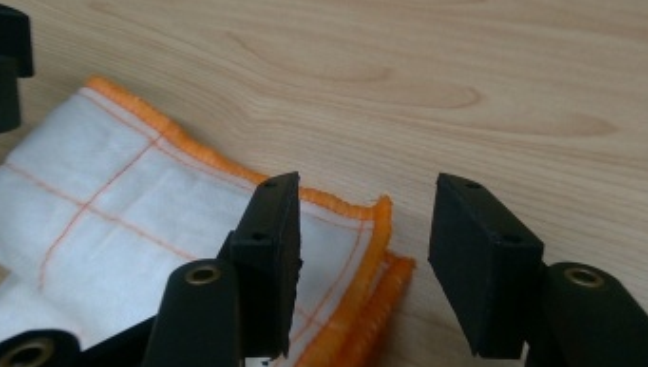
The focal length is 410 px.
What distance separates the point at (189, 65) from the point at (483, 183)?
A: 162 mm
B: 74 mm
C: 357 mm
A
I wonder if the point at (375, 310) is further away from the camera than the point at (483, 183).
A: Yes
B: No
B
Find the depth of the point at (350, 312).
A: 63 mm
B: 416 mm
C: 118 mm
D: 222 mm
C
